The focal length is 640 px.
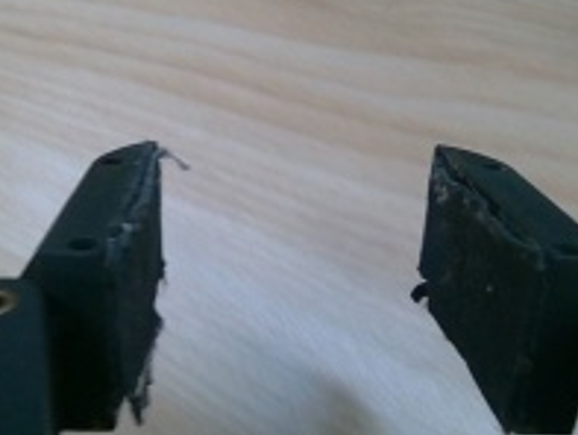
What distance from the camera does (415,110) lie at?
17.4 cm

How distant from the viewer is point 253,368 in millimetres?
129

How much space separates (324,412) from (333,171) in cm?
5.9

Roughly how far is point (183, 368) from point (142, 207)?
0.05 metres

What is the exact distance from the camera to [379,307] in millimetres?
140

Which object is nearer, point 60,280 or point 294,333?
point 60,280

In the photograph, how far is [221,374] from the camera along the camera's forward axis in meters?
0.13

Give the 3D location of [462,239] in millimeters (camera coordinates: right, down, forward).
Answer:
(24, 3, 94)

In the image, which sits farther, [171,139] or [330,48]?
[330,48]

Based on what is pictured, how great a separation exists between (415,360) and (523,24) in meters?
0.12

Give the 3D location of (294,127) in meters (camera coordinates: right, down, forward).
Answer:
(0.001, -0.023, 0.166)

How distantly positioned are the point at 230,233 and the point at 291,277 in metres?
0.02

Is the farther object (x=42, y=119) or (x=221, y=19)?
(x=221, y=19)

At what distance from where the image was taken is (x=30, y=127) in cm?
15.6

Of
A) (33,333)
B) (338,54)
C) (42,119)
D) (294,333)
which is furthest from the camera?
(338,54)

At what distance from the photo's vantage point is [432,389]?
0.13 meters

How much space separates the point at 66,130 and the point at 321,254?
0.233 feet

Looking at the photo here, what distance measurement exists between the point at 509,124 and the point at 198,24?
0.303 ft

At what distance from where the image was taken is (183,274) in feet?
0.46

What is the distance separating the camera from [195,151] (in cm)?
15.8

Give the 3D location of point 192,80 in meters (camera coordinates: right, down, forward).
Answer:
(-0.027, -0.037, 0.171)

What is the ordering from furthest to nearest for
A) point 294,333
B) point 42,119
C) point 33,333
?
point 42,119 > point 294,333 > point 33,333

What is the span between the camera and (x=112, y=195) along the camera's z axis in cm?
8.3
